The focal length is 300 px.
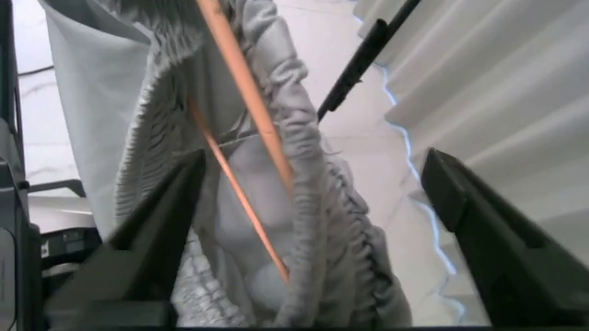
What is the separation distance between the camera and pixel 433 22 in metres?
1.276

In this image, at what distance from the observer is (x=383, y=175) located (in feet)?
4.496

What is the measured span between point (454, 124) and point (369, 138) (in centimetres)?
36.5

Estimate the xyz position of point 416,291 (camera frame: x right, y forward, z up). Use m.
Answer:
(0.509, 1.204, -0.510)

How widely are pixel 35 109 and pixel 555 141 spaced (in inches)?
66.61

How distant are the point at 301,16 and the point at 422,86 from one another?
77.3cm

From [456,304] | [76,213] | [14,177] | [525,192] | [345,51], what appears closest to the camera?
[14,177]

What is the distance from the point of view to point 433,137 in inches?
52.26

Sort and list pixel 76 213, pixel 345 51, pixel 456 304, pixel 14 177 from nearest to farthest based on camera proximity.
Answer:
pixel 14 177 < pixel 76 213 < pixel 456 304 < pixel 345 51

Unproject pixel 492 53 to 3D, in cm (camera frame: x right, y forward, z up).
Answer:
(71.4, 104.1, 40.1)

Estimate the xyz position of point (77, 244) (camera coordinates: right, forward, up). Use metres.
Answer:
(-0.530, 0.733, -0.192)

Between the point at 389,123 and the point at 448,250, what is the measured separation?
0.646m

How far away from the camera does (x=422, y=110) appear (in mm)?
1354

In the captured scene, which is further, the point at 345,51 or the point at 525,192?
the point at 345,51

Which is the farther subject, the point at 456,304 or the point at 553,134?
the point at 456,304

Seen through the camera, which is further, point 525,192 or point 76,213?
point 525,192

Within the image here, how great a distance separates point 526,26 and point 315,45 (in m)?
0.906

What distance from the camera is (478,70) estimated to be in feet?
3.613

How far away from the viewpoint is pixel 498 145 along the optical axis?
3.431ft

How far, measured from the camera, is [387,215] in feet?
4.259

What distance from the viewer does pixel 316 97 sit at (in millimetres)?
1427

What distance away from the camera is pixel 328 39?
160.3 centimetres

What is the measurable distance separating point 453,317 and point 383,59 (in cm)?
125.4
